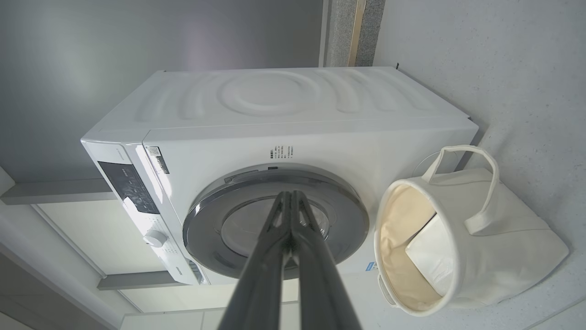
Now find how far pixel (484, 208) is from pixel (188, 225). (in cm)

about 56.8 cm

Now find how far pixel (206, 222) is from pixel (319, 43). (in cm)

about 111.5 cm

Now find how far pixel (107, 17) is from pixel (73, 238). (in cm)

about 151.8 cm

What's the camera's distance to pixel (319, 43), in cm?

about 123.2 cm

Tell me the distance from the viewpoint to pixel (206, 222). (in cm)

about 53.9 cm

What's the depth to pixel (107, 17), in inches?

about 40.8 in

